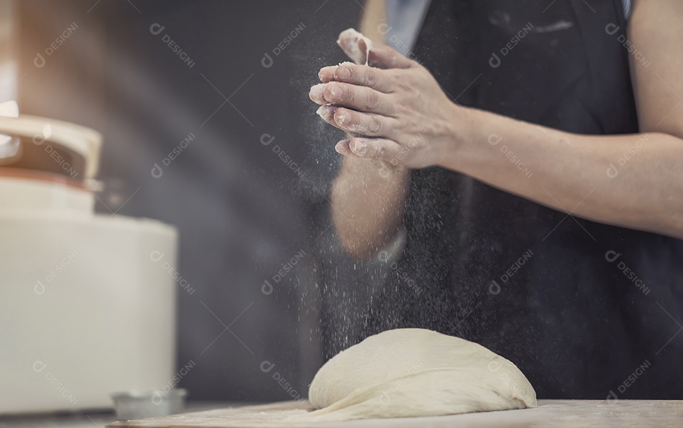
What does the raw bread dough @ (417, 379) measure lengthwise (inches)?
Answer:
9.4 inches.
